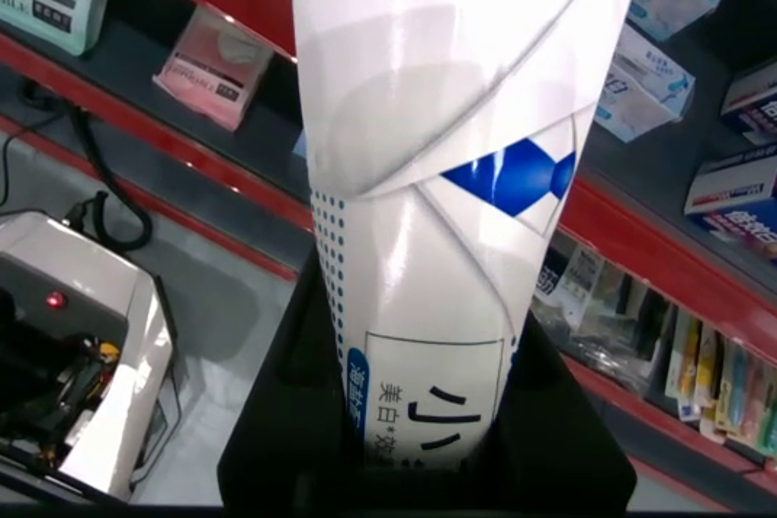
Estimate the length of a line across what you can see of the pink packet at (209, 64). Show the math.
Real span ≈ 11.6 cm
Endpoints: (176, 44), (253, 91)
Span in pixels = √((253 - 176)² + (91 - 44)²) = 90 px
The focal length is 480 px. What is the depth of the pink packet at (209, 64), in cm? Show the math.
Distance = focal length × real span / span in pixels = 480 × 11.6 / 90 = 61.9 cm
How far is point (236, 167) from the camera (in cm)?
67.6
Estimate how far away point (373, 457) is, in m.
0.078
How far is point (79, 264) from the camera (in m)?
0.881
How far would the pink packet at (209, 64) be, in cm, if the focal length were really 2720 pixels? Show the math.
Distance = focal length × real span / span in pixels = 2720 × 11.6 / 90 = 350.6 cm
